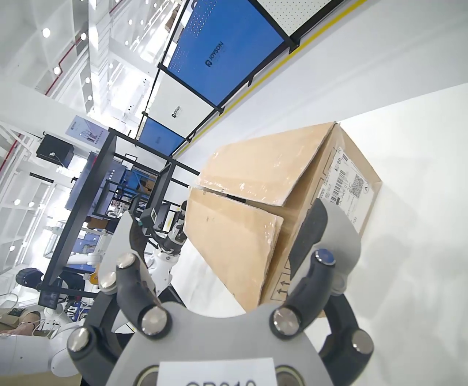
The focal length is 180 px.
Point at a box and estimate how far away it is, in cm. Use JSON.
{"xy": [256, 193], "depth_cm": 23.3}
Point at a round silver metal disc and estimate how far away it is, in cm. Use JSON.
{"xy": [286, 322], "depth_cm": 5.5}
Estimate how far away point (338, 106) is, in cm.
115.0
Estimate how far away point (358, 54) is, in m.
1.146
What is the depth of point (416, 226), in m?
0.219
